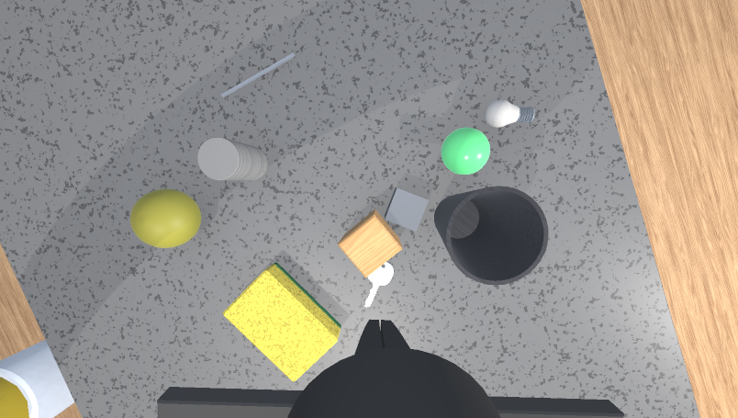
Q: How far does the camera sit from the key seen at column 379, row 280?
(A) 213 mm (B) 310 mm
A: (B) 310 mm
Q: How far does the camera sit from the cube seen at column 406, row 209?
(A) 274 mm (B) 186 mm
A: (A) 274 mm
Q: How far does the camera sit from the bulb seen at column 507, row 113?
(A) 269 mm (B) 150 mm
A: (A) 269 mm
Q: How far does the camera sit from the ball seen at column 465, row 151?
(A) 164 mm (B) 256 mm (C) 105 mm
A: (B) 256 mm
